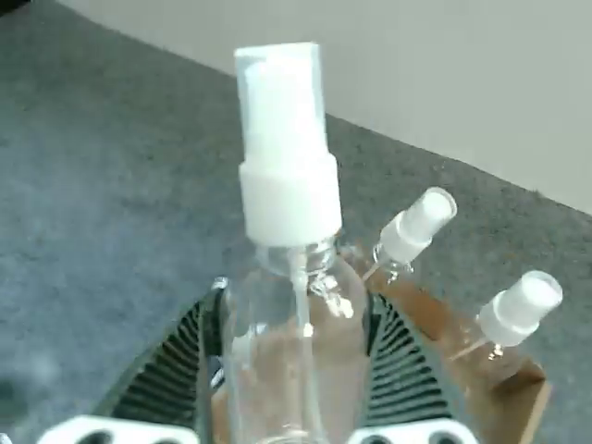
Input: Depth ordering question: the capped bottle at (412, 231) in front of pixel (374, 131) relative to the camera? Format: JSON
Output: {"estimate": true}
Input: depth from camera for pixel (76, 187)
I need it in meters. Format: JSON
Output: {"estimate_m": 0.382}
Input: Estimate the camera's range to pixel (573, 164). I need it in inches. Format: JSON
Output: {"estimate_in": 14.4}
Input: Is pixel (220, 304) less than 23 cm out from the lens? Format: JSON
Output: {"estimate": true}
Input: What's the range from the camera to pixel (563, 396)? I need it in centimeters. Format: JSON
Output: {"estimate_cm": 28.7}
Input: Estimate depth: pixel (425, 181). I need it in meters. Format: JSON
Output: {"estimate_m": 0.405}
